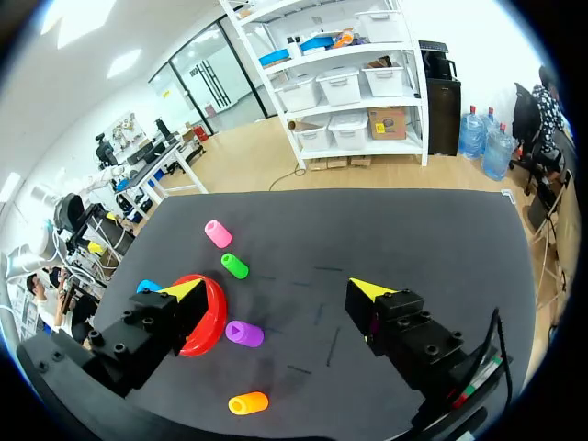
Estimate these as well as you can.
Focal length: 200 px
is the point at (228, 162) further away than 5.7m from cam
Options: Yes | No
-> No
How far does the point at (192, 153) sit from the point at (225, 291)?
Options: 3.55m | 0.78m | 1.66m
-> 3.55m
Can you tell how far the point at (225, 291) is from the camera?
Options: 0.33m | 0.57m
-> 0.33m
